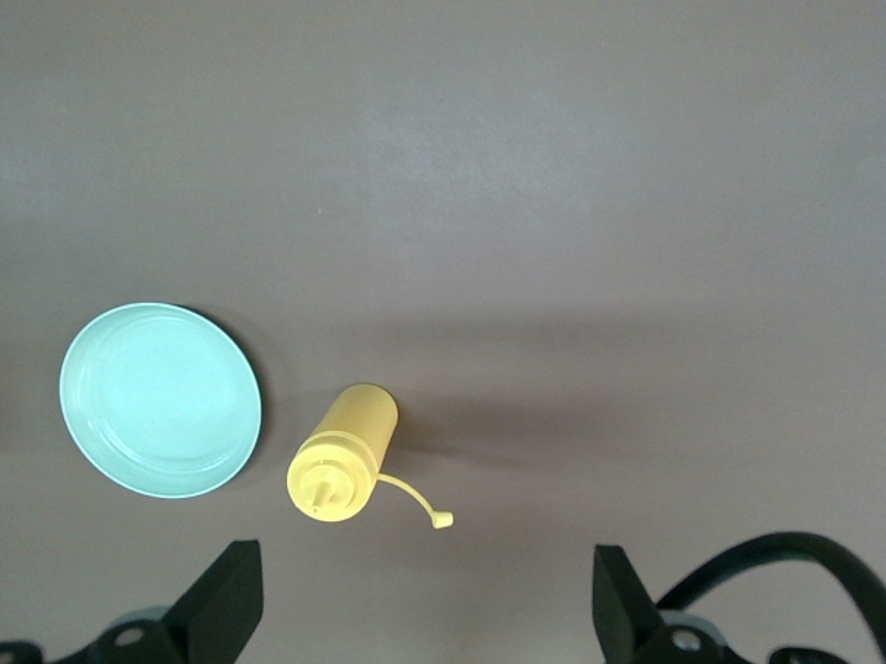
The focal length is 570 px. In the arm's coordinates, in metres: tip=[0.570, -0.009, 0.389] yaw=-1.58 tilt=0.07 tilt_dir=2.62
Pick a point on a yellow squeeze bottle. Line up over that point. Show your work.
Yellow squeeze bottle: at (335, 466)
Going straight down, the gripper lands at: (468, 341)
Gap right in the picture ≈ -0.091 m
Gap up in the picture ≈ -0.063 m
Picture right, in the arm's axes = (cos(yaw), sin(yaw)) = (cos(-1.58), sin(-1.58)) = (-0.009, -1.000)
Picture up, in the arm's axes = (-sin(yaw), cos(yaw)) = (1.000, -0.009)
Move = gap right · picture right + gap up · picture up = -0.091 · (-0.009, -1.000) + (-0.063) · (1.000, -0.009) = (-0.062, 0.092) m
New position = tip + move = (0.570, -0.009) + (-0.062, 0.092) = (0.508, 0.083) m
Length of the move = √((-0.062)² + 0.092²) = 0.111 m
Lined up before the move (within 0.02 m)? 0.111 ≥ 0.02, so no
